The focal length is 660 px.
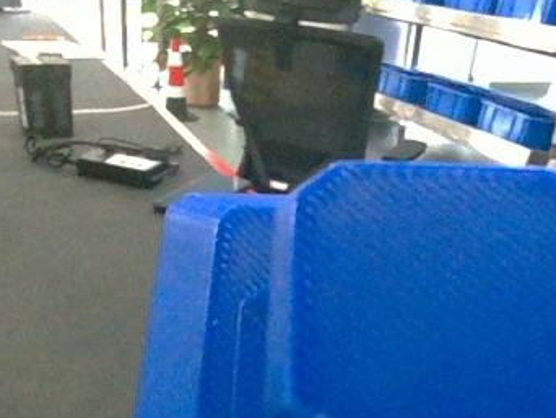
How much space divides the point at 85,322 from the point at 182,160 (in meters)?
0.542

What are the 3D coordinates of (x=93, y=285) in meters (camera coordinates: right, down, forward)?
(-0.210, 0.088, 0.754)

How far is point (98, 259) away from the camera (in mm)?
818

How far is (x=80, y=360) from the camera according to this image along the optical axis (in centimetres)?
61.4

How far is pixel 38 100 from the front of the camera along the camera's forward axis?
3.995 ft

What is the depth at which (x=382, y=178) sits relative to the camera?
7.0 cm

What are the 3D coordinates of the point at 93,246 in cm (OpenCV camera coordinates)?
(-23.5, 4.9, 84.8)

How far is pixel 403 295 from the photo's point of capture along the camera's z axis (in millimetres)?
62

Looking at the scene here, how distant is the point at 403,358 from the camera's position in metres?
0.058

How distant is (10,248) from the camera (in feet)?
2.723

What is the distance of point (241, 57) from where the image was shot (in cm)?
187.5

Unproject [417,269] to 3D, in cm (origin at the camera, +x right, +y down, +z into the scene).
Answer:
(1.4, 0.6, 6.4)

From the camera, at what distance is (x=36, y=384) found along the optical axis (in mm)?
573
